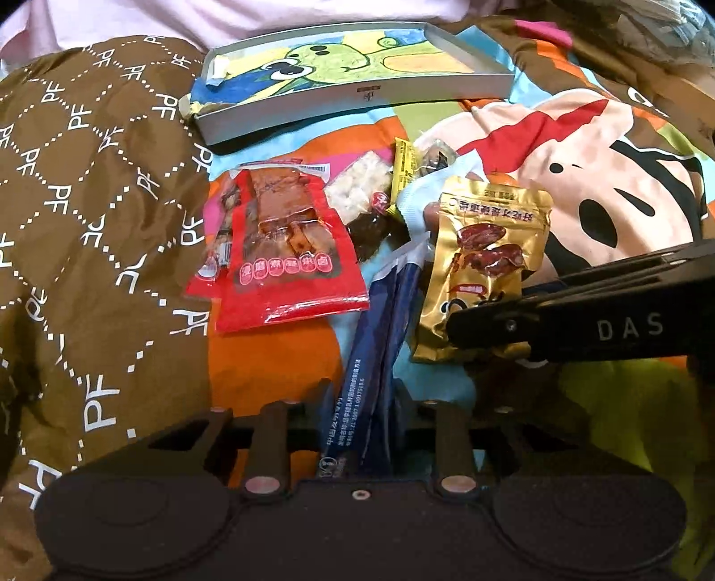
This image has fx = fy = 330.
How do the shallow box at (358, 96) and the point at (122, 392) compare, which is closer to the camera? the point at (122, 392)
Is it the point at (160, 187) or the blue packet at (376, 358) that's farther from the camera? the point at (160, 187)
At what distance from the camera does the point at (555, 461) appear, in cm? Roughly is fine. around 6 centimeters
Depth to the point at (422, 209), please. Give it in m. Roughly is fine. around 0.22 meters
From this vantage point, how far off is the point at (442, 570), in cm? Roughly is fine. around 4 centimeters
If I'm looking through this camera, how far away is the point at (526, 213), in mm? around 156 millimeters
